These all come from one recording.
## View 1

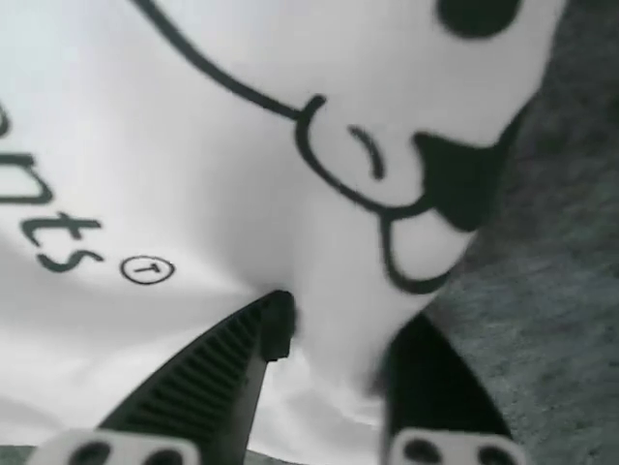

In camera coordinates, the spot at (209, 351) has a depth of 3.9 in.
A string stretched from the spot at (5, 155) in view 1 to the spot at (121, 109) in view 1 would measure 1.1 in.
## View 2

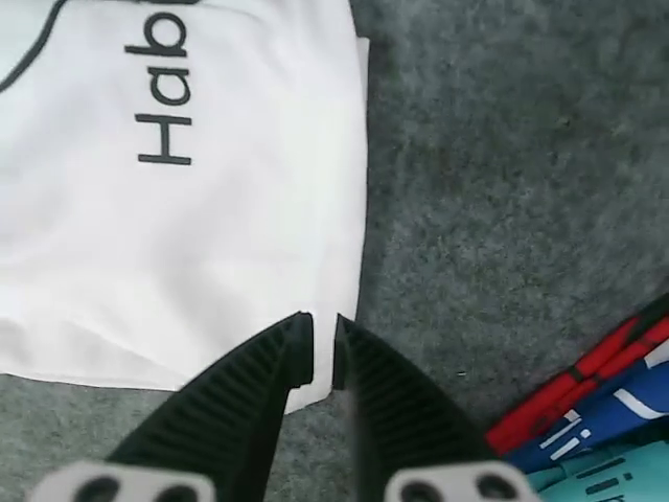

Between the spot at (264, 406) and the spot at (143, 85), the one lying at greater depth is the spot at (143, 85).
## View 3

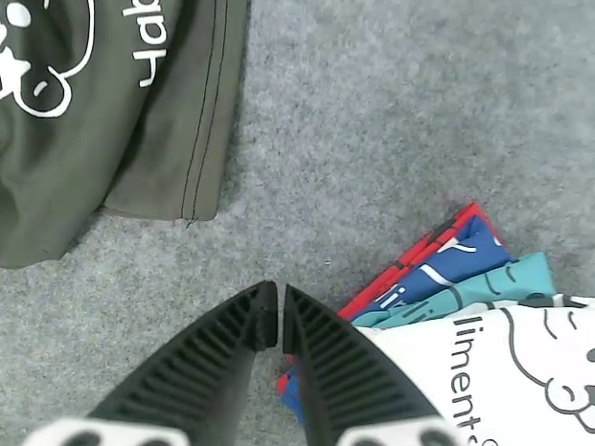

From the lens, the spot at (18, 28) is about 8.1 in away.
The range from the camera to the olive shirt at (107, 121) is 8.8 in.
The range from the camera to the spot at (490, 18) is 10.8 in.
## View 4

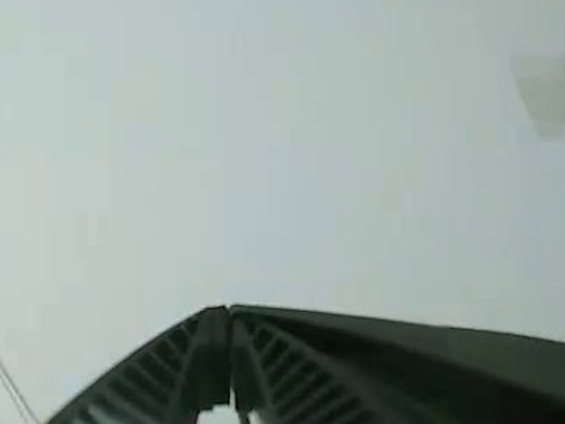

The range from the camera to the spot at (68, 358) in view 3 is 10.1 in.
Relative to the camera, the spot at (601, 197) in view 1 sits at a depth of 4.0 in.
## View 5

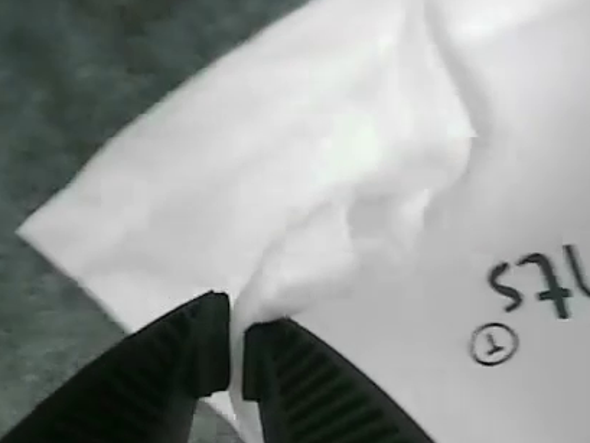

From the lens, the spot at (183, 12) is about 5.9 in away.
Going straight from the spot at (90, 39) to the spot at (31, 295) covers 2.8 in.
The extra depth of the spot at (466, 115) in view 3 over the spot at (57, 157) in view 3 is 2.1 in.
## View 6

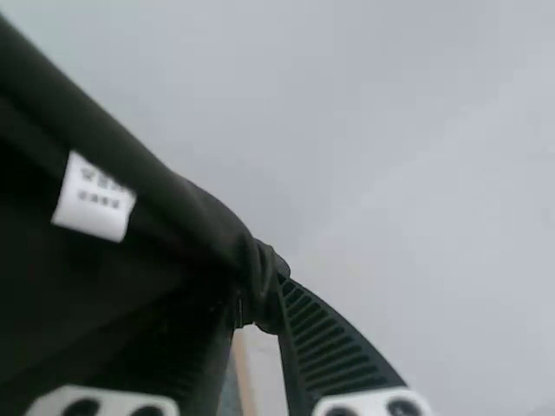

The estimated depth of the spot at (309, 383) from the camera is 3.3 in.
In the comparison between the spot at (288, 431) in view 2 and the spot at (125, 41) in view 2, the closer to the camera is the spot at (125, 41) in view 2.
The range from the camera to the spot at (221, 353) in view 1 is 3.9 in.
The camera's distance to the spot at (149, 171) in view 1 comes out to 3.7 in.
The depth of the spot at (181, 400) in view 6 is 3.0 in.
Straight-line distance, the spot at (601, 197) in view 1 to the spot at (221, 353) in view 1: 3.7 in.
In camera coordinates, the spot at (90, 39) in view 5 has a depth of 6.0 in.
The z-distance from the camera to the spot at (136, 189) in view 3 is 9.6 in.
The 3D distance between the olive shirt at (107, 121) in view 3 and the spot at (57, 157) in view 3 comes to 1.3 in.
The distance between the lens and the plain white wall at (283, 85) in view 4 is 23.7 in.
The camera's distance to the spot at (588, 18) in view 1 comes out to 3.2 in.
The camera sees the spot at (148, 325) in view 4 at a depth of 25.2 in.
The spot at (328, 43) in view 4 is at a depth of 23.4 in.
